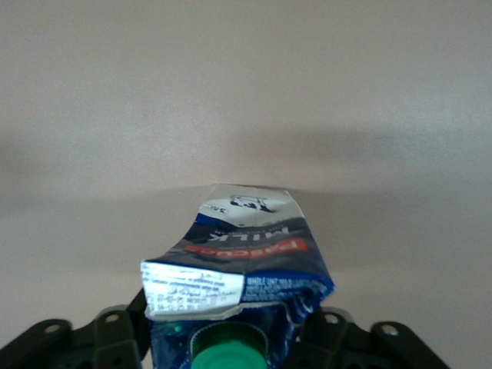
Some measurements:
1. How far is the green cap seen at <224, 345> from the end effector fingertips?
2in.
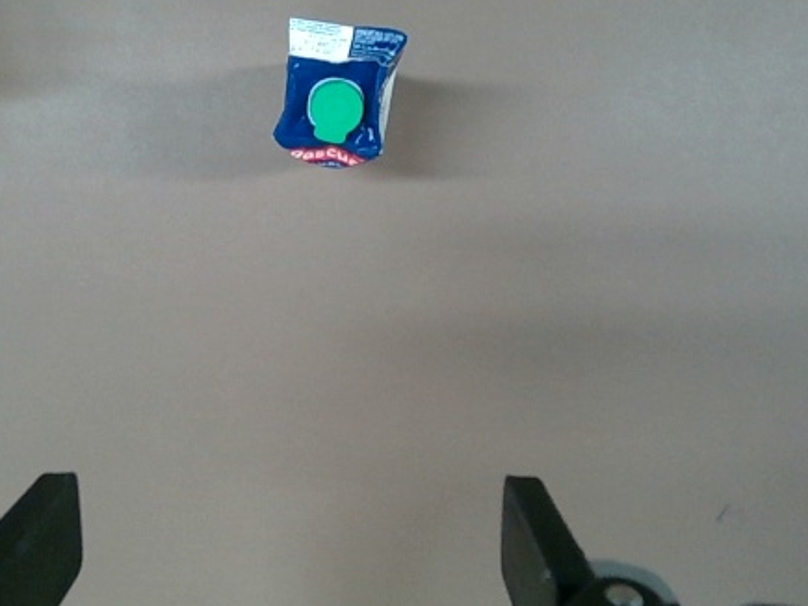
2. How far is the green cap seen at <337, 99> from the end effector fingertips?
11in.
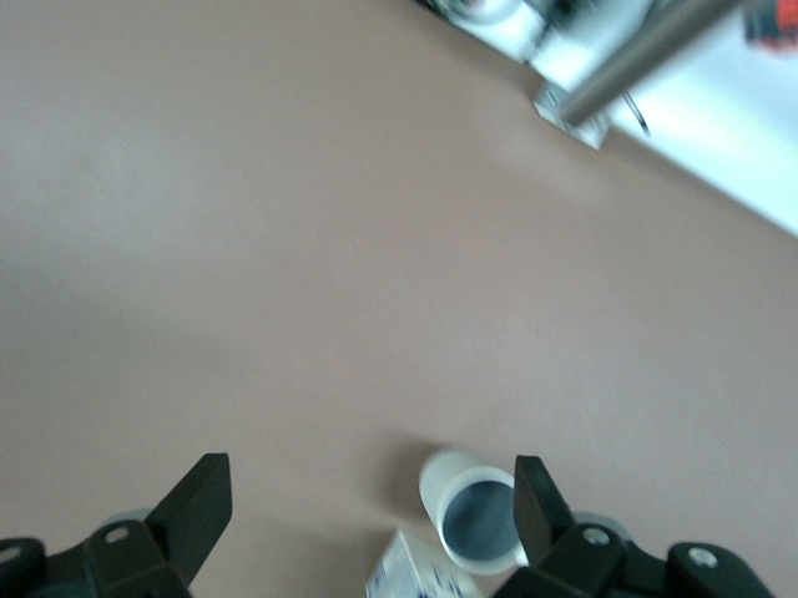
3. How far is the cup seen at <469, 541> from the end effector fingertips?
13in.
